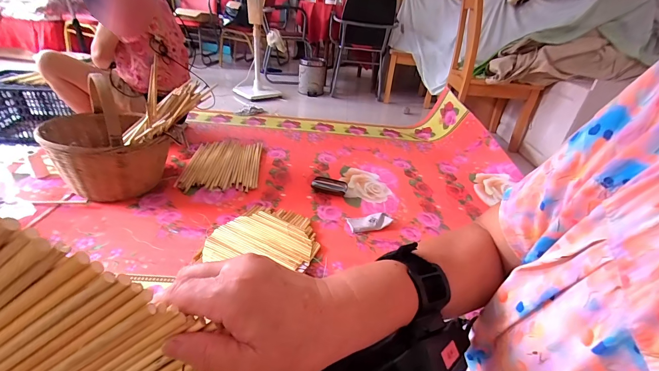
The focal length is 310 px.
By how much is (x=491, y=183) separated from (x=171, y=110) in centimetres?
149.0

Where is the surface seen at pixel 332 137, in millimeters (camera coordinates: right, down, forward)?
(18, -296, 1882)

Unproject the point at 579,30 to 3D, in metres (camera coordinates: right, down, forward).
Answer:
(1.464, -0.907, 1.791)

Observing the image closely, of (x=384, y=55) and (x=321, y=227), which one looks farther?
(x=384, y=55)

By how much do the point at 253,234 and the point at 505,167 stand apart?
4.343 ft

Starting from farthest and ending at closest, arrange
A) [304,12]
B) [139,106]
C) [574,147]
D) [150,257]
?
[304,12] → [139,106] → [150,257] → [574,147]

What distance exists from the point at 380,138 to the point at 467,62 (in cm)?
93.9

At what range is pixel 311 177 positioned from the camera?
1479 mm

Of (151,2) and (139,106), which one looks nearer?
(151,2)

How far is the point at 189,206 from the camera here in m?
1.183

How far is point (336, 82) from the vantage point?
2.744m

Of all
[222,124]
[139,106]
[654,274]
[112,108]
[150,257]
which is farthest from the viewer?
[222,124]

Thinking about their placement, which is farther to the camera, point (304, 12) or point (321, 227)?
point (304, 12)

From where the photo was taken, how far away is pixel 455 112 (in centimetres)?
192.3

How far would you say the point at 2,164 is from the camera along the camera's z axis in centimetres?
137.7

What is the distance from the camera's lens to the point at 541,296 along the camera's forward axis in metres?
0.221

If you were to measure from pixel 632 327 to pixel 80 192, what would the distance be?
1.414 metres

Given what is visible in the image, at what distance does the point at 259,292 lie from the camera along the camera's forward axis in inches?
7.10

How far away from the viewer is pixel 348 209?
1265 mm

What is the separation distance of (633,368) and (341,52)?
8.328 ft

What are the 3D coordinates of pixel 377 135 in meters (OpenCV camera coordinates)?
(0.314, -0.327, 2.013)

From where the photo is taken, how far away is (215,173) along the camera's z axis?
1359mm

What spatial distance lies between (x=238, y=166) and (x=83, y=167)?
0.579 metres
